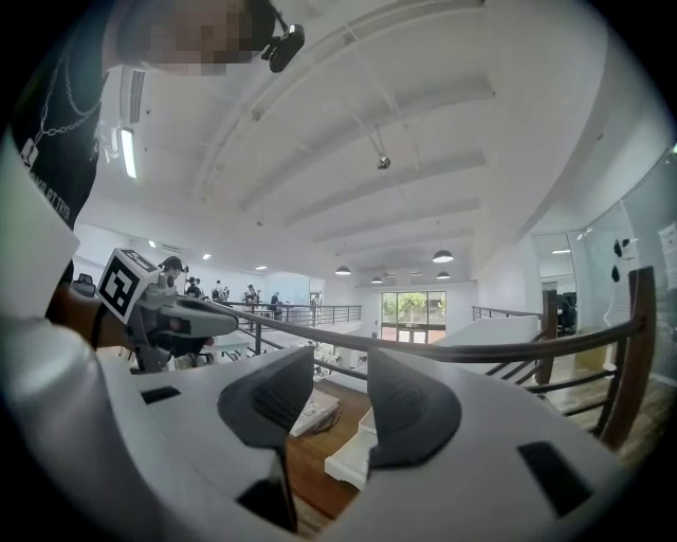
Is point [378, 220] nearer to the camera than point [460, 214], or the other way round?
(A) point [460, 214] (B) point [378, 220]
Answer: A
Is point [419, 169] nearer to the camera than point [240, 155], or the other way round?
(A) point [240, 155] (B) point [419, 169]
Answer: A
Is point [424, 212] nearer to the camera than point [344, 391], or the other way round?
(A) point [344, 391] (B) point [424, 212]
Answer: A
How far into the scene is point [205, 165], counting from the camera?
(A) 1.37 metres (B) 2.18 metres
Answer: B
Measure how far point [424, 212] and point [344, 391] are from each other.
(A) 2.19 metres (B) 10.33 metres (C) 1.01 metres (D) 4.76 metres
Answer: D
